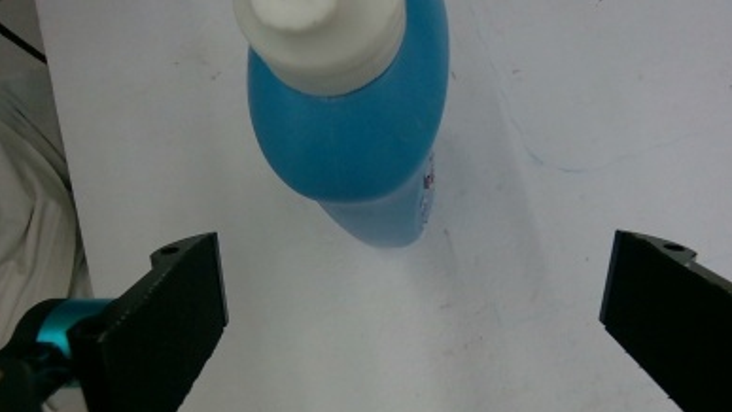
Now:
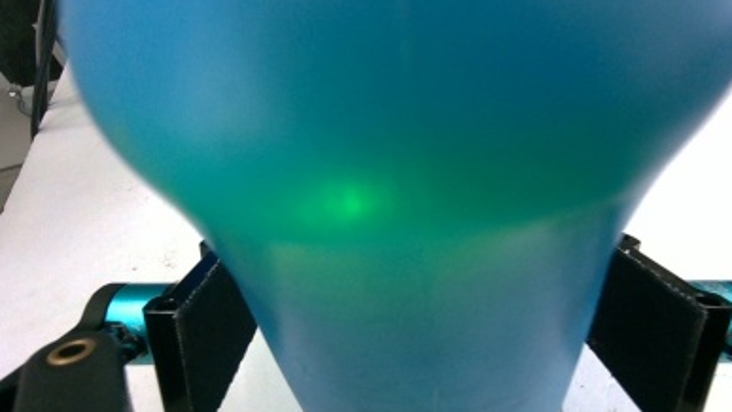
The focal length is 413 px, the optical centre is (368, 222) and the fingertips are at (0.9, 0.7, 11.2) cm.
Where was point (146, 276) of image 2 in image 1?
[188, 71]
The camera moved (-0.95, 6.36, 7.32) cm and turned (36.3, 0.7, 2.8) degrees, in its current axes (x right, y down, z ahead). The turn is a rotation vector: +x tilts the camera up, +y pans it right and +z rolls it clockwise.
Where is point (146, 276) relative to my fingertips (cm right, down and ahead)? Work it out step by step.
In image 1: (188, 71)
Lens distortion: small
Without the rotation = (188, 71) rotated by (-36.3, -0.7, -2.8) degrees = (184, 351)
Parallax in y = 351 - 276 = 75 px
Pixels from centre = 351 - 222 = 129 px
Depth = (focal length * move down - pixels from centre * move ahead) / parallax = (413 * 6.36 - 129 * 7.32) / 75 = (2626.68 - 944.28) / 75 = 1682.4 / 75 = 22.4 cm
Right of the camera = (x - centre x) * depth / focal length = (146 - 368) * 22.4 / 413 = -12.0 cm
Down from the camera = (y - centre y) * depth / focal length = (276 - 222) * 22.4 / 413 = 2.9 cm
Offset = (right, down, depth) - fingertips = (-12.0, 2.9, 22.4) - (0.9, 0.7, 11.2) = (-12.9, 2.2, 11.2) cm
Between the fingers? no
